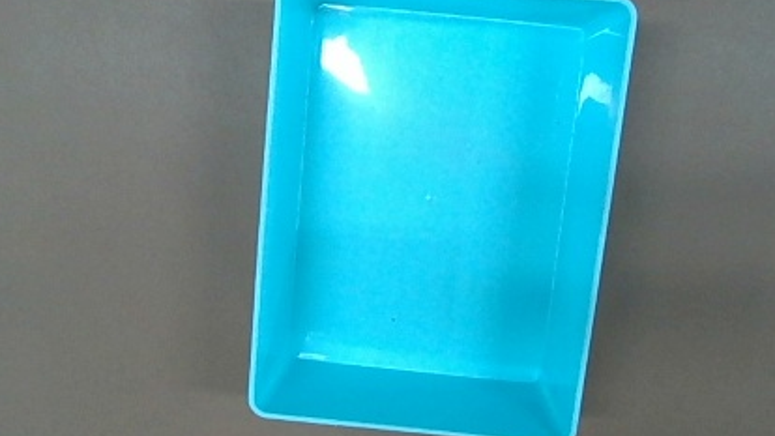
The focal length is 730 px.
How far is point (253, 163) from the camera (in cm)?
60.7
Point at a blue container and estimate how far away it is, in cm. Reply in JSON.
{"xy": [446, 116], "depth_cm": 59.6}
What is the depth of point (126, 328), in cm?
63.4
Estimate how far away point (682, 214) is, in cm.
60.5
